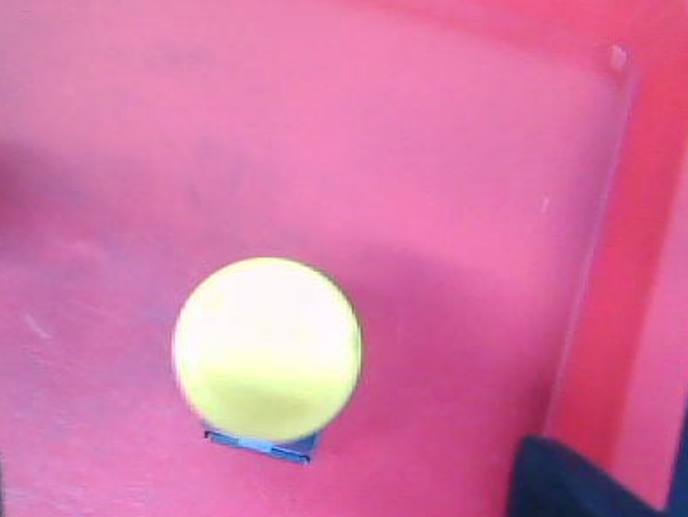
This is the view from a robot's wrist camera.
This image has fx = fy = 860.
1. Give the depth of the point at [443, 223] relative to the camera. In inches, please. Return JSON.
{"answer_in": 10.6}
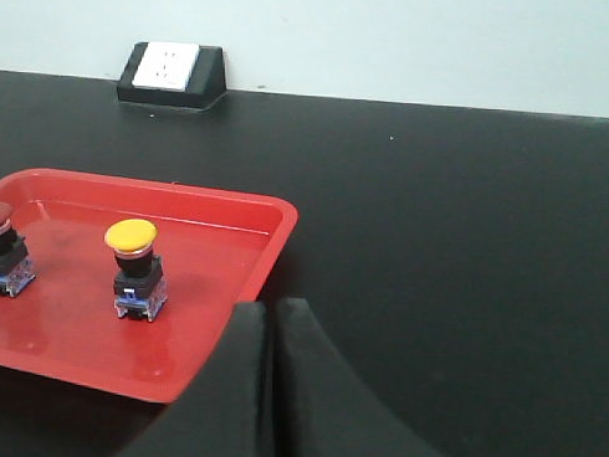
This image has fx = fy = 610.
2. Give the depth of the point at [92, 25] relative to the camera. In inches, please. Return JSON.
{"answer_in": 38.1}
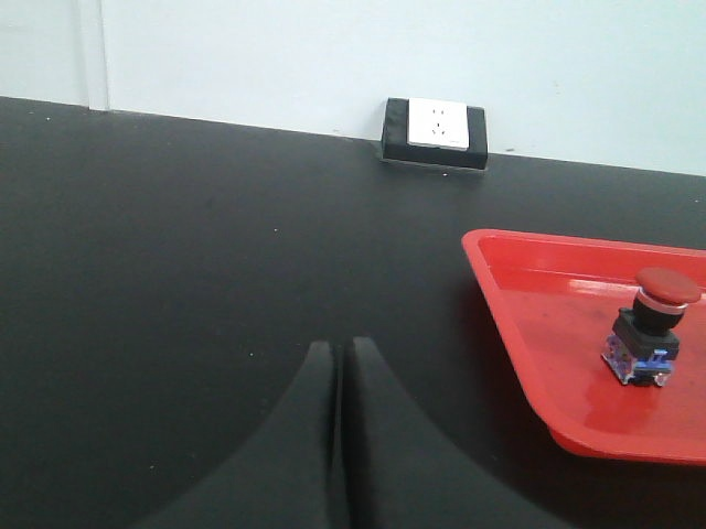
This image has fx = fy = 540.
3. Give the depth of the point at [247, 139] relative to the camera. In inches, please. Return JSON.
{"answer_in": 30.8}
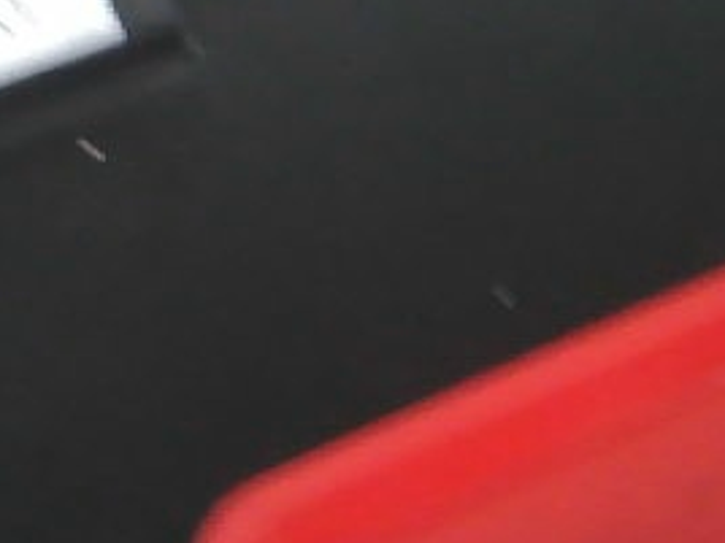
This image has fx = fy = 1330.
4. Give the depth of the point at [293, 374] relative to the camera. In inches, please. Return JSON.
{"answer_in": 20.8}
